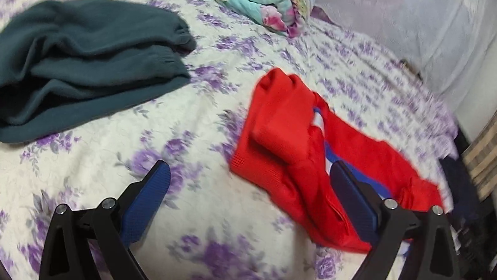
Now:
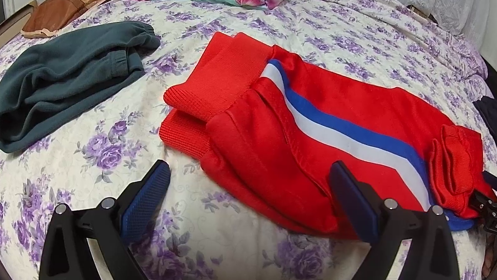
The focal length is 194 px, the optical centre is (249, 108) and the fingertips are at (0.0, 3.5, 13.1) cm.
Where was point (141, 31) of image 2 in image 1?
[180, 27]
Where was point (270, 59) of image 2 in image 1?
[315, 106]
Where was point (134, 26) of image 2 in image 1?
[177, 20]
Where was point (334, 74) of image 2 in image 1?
[345, 123]
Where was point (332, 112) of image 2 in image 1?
[341, 156]
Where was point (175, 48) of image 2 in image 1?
[220, 62]
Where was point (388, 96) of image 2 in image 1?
[377, 147]
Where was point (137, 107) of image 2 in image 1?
[192, 126]
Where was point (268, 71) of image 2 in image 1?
[318, 120]
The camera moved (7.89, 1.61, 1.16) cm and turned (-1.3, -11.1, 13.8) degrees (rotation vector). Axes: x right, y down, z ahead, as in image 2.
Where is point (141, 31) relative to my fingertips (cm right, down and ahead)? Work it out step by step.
Match in image 1: (180, 27)
Lens distortion: too large to triangulate
Depth by eye ~ 21.1 cm
Right of the camera ~ -14.2 cm
Down from the camera ~ -10.1 cm
Offset = (right, down, depth) - fingertips = (-14.2, -10.1, 21.1) - (0.0, 3.5, 13.1) = (-14.2, -13.6, 8.0) cm
Between the fingers? no
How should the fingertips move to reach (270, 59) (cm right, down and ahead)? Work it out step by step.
Match in image 1: (315, 106)
Lens distortion: small
Corrected for the turn = (315, 106) rotated by (1.3, 11.1, -13.8) degrees = (357, 79)
Parallax in x = 357 - 270 = 87 px
Pixels from centre = 357 - 249 = 108 px
Depth = (focal length * move right - pixels from centre * move ahead) / parallax = (194 * 7.89 - 108 * 1.16) / 87 = (1530.66 - 125.28) / 87 = 1405.38 / 87 = 16.2 cm
Right of the camera = (x - centre x) * depth / focal length = (270 - 249) * 16.2 / 194 = 1.8 cm
Down from the camera = (y - centre y) * depth / focal length = (59 - 108) * 16.2 / 194 = -4.1 cm
Offset = (right, down, depth) - fingertips = (1.8, -4.1, 16.2) - (0.0, 3.5, 13.1) = (1.8, -7.6, 3.1) cm
Between the fingers? no
